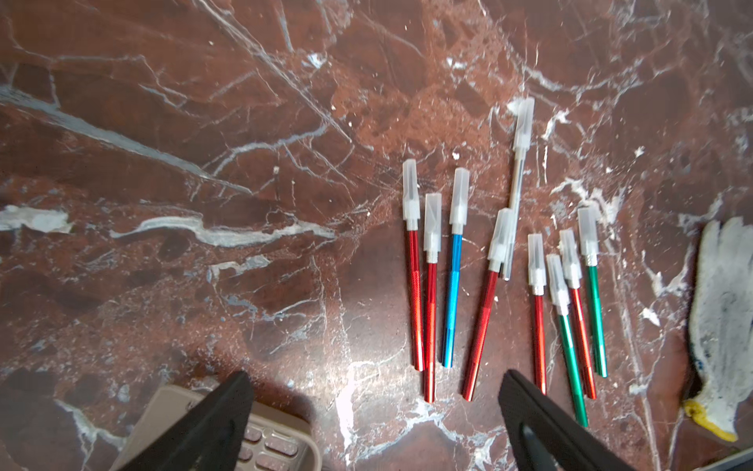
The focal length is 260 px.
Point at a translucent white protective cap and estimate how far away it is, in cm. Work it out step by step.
Pixel: (459, 195)
Endpoints: (456, 233), (463, 168)
Size in pixels = sqrt((463 - 456)^2 + (233 - 168)^2) = 65 px
True size: about 4.7 cm
Depth = focal length * true size / size in pixels = 260 * 4.7 / 65 = 18.8 cm
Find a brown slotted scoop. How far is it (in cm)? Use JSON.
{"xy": [295, 433], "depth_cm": 15.0}
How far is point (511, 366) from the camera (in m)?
0.217
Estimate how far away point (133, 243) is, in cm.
15.2
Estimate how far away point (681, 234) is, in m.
0.285
